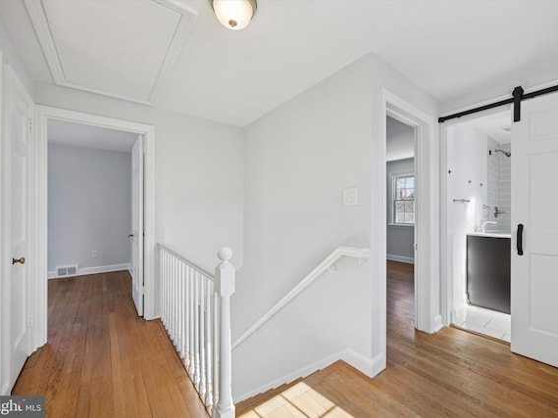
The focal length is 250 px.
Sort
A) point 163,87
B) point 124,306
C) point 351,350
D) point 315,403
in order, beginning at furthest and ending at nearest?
point 124,306 → point 163,87 → point 351,350 → point 315,403

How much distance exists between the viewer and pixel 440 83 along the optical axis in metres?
2.14

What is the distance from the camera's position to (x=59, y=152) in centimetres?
460

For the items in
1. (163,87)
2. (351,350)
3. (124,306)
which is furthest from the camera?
(124,306)

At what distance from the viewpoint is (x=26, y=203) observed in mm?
2131

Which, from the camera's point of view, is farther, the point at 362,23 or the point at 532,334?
the point at 532,334

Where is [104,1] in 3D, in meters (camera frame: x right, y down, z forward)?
(-0.95, -1.14, 1.44)

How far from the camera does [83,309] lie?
3.05 metres

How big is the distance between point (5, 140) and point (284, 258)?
7.25 feet

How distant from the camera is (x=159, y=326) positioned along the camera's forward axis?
2.61m

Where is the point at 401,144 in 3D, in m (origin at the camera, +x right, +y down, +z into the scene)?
(2.20, -1.16, 4.42)

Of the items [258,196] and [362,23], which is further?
[258,196]

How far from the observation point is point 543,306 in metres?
1.82

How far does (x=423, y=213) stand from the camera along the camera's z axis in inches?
93.2

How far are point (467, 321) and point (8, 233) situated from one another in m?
3.92

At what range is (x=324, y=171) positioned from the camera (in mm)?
2170

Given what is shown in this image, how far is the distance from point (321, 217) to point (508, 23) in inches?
68.4

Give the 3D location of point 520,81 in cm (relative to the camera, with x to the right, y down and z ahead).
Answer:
(195, -103, 195)

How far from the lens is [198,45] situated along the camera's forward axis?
5.94 ft

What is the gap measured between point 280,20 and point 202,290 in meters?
1.74

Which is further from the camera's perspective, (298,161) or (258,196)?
(258,196)

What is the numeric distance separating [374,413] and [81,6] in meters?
2.81

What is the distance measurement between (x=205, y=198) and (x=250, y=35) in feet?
6.52
